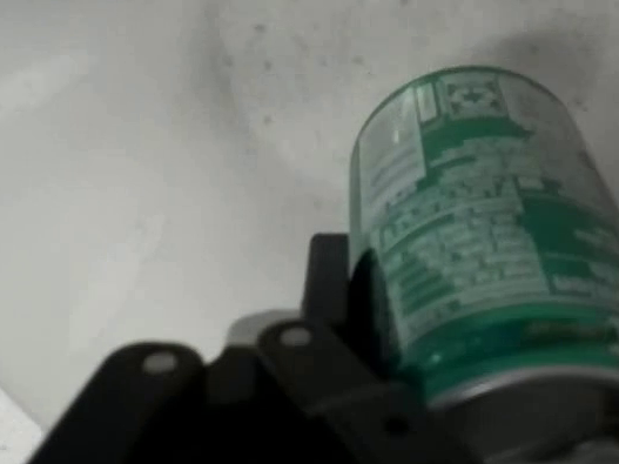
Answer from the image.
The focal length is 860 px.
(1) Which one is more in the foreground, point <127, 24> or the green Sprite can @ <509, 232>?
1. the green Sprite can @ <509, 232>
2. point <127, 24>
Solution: 1
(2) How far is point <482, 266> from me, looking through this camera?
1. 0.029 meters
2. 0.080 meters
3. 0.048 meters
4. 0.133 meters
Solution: 4
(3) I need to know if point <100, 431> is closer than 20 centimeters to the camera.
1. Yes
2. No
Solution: 1
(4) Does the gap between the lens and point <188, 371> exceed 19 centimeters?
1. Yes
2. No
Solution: 2
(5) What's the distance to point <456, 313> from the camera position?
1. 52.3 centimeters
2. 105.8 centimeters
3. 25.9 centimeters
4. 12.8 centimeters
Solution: 4
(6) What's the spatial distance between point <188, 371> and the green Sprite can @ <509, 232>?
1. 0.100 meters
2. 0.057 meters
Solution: 2
